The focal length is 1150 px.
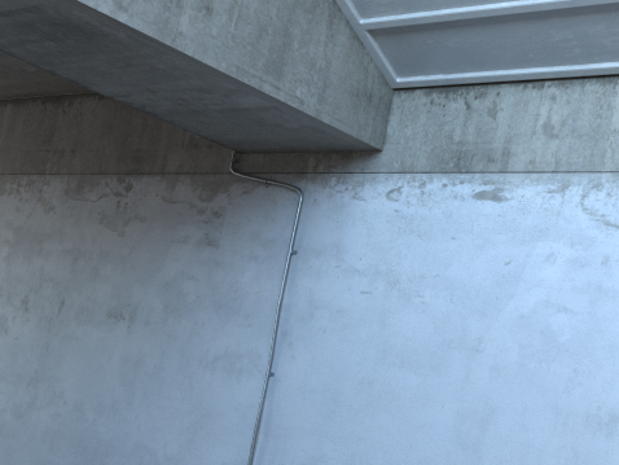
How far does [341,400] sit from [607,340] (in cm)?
153

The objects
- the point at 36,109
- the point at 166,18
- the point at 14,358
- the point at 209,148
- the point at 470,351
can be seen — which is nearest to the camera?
the point at 166,18

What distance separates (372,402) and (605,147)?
1.73 metres

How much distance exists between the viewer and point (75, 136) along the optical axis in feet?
26.7

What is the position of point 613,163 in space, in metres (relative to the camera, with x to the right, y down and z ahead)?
(1.41, -0.32, 5.34)

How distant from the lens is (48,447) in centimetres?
751

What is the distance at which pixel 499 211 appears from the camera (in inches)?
223

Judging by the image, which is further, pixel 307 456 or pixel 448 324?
pixel 307 456

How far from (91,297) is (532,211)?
129 inches

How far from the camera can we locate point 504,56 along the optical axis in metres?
5.71

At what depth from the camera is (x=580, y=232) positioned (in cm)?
535

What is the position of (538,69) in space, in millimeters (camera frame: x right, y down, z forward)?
(1118, -796, 5660)

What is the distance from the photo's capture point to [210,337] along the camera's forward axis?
22.2 ft

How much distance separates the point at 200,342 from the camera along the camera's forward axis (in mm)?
6824

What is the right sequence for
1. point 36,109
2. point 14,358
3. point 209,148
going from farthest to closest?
point 36,109 → point 14,358 → point 209,148

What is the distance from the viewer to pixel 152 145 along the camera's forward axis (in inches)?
298

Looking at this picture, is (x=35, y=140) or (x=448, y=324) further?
(x=35, y=140)

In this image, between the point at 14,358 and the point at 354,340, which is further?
the point at 14,358

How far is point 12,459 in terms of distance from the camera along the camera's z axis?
7.74 m

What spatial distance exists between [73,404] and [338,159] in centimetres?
250

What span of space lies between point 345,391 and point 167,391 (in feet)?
4.50

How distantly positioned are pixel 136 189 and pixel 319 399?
86.5 inches

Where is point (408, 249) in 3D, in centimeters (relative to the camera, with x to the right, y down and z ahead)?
(52, 9, 599)
